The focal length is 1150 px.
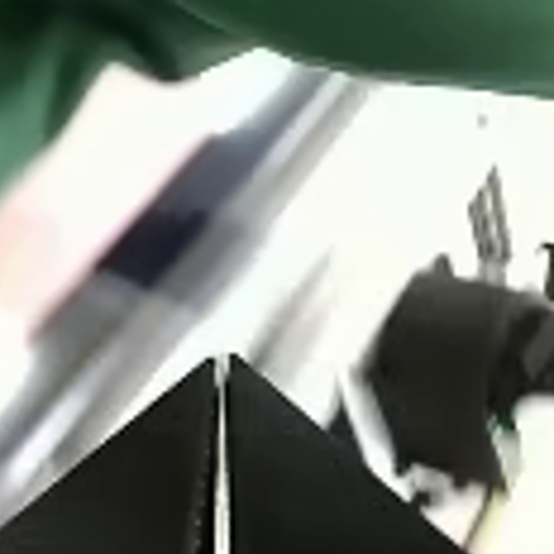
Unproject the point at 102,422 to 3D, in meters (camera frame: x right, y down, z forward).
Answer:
(-0.079, 0.066, 0.520)

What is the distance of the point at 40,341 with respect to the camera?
1.588ft

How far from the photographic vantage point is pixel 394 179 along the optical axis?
700 mm

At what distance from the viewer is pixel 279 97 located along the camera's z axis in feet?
1.93

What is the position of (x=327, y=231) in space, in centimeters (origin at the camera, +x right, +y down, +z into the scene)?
(2.8, -2.5, 63.9)

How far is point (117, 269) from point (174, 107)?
0.08 meters

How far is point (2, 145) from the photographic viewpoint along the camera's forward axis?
40.7cm

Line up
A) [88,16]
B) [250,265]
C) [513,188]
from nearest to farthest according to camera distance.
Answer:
[88,16] < [250,265] < [513,188]

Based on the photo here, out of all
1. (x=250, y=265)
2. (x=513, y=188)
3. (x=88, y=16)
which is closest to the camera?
(x=88, y=16)

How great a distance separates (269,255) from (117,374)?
0.374 ft

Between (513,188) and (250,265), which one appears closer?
(250,265)

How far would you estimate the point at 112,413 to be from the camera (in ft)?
1.72

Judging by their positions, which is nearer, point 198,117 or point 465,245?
point 198,117

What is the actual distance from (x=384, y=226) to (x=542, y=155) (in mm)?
215

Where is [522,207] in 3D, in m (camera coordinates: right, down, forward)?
(0.179, -0.051, 0.844)

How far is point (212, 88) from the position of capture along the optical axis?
54.1cm

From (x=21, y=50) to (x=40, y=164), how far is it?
61 millimetres

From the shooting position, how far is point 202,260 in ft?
1.84

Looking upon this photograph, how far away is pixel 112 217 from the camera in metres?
0.50

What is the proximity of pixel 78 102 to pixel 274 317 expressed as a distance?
0.21 meters

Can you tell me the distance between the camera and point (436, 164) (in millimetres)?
743

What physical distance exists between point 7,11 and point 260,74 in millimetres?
192

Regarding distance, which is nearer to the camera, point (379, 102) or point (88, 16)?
point (88, 16)
